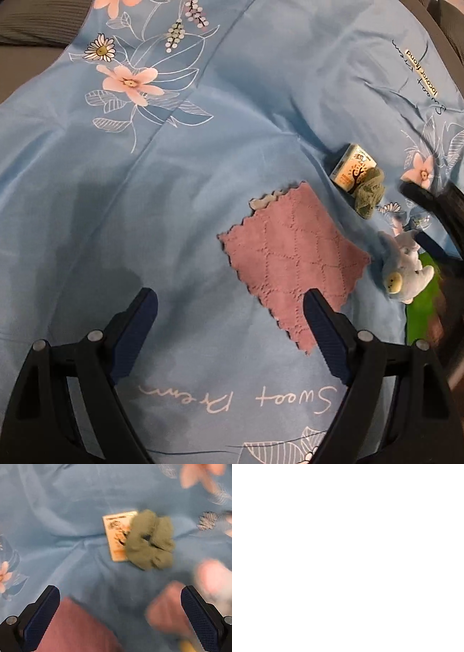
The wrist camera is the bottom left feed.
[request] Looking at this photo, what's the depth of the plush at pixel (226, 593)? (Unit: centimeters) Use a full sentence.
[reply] The camera is separated from the plush at pixel (226, 593) by 11.5 cm.
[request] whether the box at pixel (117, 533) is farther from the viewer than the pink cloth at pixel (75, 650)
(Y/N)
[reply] Y
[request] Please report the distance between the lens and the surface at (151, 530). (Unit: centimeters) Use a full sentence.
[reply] The surface at (151, 530) has a depth from the camera of 21.4 cm.
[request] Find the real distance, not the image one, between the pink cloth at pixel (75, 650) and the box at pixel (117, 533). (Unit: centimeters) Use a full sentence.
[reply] The distance separating the pink cloth at pixel (75, 650) and the box at pixel (117, 533) is roughly 17.6 cm.
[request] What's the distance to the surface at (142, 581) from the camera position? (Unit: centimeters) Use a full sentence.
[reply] The depth of the surface at (142, 581) is 22.5 cm.
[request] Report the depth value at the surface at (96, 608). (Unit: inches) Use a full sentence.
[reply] In camera coordinates, the surface at (96, 608) has a depth of 8.7 in.
